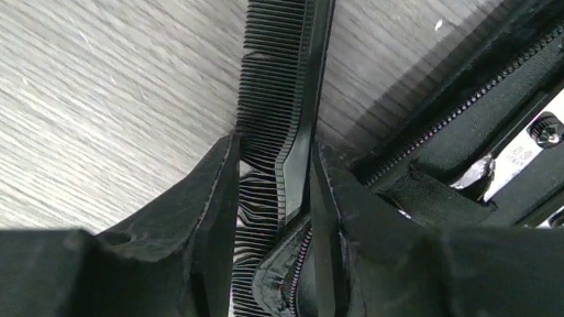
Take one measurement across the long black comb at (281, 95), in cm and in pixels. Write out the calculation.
True size ≈ 2.3 cm
Opposite edges: (240, 89), (318, 101)
Size in pixels = sqrt((318 - 240)^2 + (101 - 89)^2) = 79 px
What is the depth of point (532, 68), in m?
0.128
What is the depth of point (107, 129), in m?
0.150
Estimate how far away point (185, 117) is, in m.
0.147
